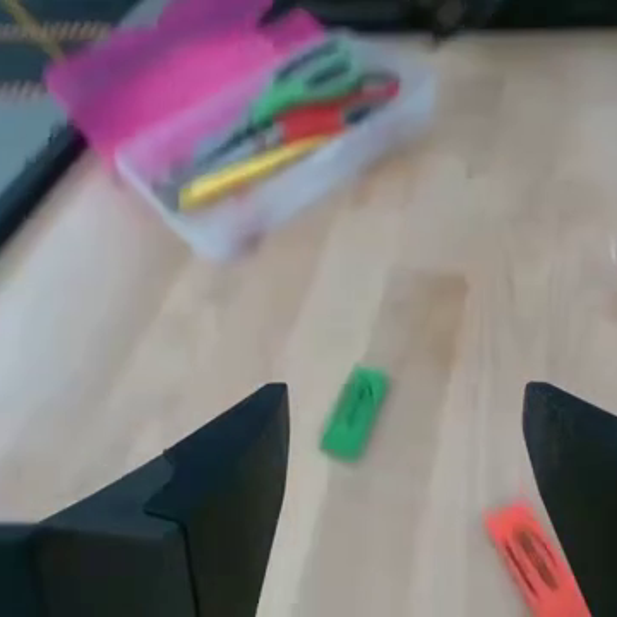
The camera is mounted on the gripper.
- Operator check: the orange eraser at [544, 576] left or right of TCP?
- Looks like right.
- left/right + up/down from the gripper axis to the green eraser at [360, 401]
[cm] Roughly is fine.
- Move 1cm to the left and 8cm down.
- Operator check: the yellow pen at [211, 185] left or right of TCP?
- Looks like left.
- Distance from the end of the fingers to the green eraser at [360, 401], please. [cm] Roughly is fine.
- That's about 17cm.
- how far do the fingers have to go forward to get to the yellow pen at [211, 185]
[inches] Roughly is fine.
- 12in from the fingertips.
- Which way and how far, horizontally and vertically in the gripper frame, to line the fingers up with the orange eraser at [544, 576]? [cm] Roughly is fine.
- Move 6cm to the right and 12cm down.
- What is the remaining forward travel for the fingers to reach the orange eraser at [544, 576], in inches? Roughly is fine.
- Still 3in.
